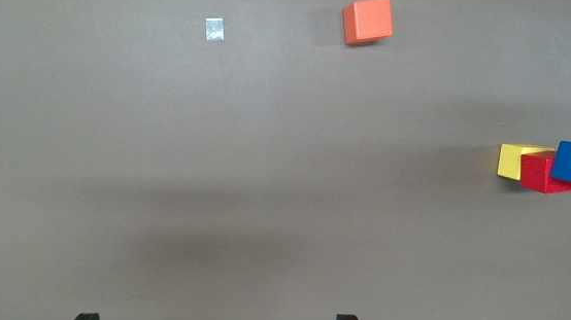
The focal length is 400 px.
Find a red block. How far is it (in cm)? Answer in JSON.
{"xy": [535, 164], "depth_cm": 55.3}
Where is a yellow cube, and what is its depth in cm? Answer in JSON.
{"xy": [510, 152], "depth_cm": 60.1}
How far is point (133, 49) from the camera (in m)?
0.559
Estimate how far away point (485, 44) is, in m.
0.589
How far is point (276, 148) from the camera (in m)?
0.599
